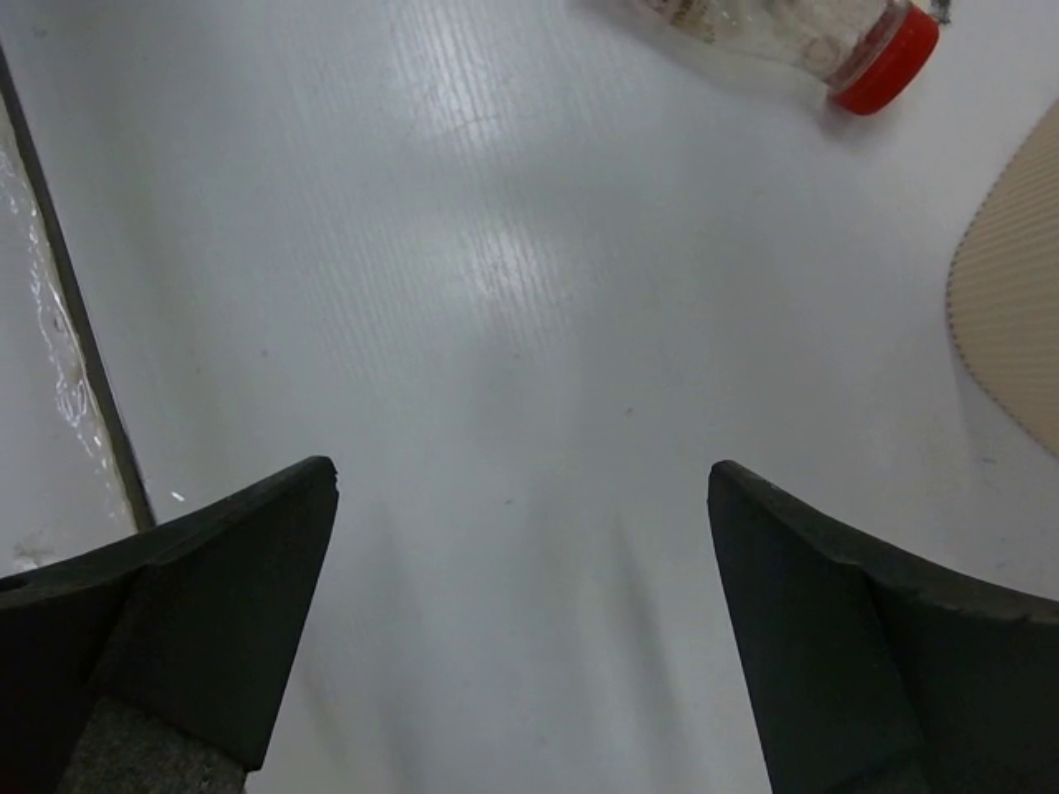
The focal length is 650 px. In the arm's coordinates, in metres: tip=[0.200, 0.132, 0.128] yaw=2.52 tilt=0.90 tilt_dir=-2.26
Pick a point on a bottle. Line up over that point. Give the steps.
Bottle: pixel (866, 48)
Where the gripper would land: (506, 446)
Offset right in the picture ≈ 0.136 m
Offset up in the picture ≈ 0.154 m
Picture right, in the arm's axes = (cos(yaw), sin(yaw)) = (cos(2.52), sin(2.52)) = (-0.813, 0.582)
Picture up, in the arm's axes = (-sin(yaw), cos(yaw)) = (-0.582, -0.813)
Move = offset right × picture right + offset up × picture up = 0.136 × (-0.813, 0.582) + 0.154 × (-0.582, -0.813) = (-0.200, -0.046) m
Target = tip + move = (0.200, 0.132) + (-0.200, -0.046) = (0.000, 0.086) m
Distance to move = √((-0.200)² + (-0.046)²) = 0.205 m
Lined up before moving (within 0.02 m)? 0.205 ≥ 0.02, so no
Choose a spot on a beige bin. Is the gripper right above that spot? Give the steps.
Beige bin: pixel (1005, 265)
Where the gripper would land: (506, 446)
Offset right in the picture ≈ 0.190 m
Offset up in the picture ≈ 0.072 m
Picture right, in the arm's axes = (cos(yaw), sin(yaw)) = (cos(2.52), sin(2.52)) = (-0.813, 0.582)
Picture up, in the arm's axes = (-sin(yaw), cos(yaw)) = (-0.582, -0.813)
Move = offset right × picture right + offset up × picture up = 0.190 × (-0.813, 0.582) + 0.072 × (-0.582, -0.813) = (-0.196, 0.052) m
Target = tip + move = (0.200, 0.132) + (-0.196, 0.052) = (0.004, 0.184) m
Distance to move = √((-0.196)² + 0.052²) = 0.203 m
Lined up (within 0.02 m)? 0.203 ≥ 0.02, so no
